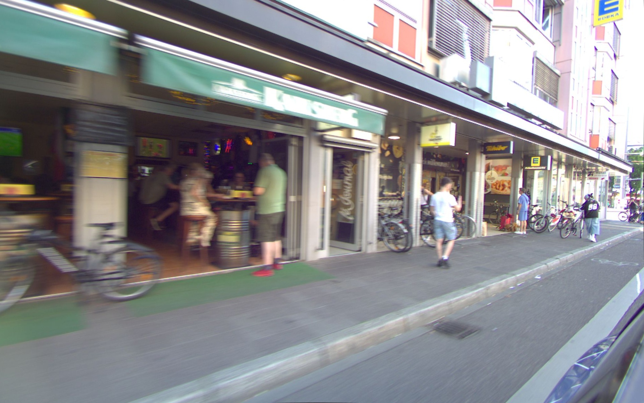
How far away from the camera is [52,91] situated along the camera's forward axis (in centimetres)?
374

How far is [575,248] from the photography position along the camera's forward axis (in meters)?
9.29

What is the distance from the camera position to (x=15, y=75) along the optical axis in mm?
3539

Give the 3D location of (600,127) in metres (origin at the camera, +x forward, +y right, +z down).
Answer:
(19.21, 16.29, -3.90)

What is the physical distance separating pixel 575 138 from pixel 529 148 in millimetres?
1921

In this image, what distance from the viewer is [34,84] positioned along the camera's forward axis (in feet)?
11.9

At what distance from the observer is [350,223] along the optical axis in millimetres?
7482

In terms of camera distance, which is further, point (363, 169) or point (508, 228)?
point (508, 228)

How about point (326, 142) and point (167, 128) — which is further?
point (167, 128)

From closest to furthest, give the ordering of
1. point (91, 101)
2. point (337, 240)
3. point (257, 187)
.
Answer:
point (91, 101)
point (257, 187)
point (337, 240)

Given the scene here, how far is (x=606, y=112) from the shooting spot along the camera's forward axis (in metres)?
19.3

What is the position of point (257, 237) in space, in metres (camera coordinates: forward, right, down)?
(5.14, -0.94, 0.59)

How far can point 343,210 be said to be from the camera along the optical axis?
756 centimetres

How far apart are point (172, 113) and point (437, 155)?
39.9ft

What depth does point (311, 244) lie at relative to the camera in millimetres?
6155

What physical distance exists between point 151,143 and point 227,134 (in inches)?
106

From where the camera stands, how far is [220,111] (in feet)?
16.5

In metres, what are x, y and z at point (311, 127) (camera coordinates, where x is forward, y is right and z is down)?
(6.05, -0.11, -1.22)

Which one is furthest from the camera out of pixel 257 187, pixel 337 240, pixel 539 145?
pixel 539 145

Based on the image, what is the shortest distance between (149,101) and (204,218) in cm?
186

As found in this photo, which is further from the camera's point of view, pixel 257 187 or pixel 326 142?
pixel 326 142

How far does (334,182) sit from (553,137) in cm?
867

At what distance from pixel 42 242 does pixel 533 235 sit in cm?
1330
